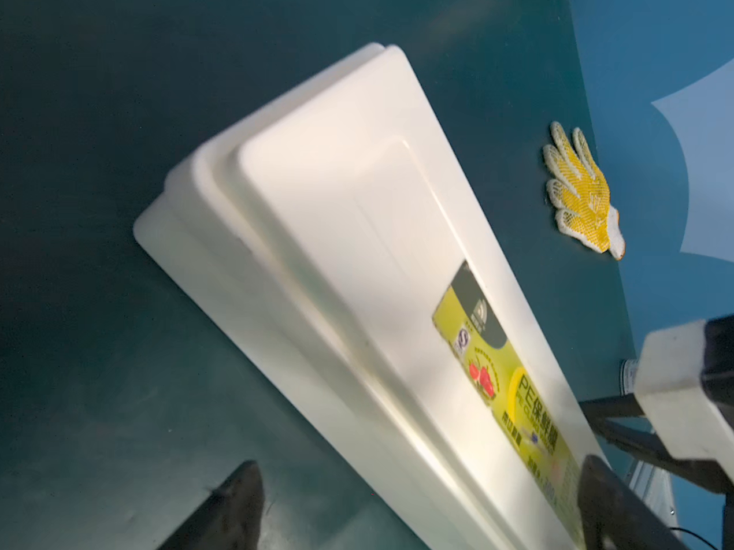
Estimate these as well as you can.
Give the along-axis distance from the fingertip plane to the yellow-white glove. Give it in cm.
approx. 38.2 cm
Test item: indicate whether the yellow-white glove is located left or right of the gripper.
right
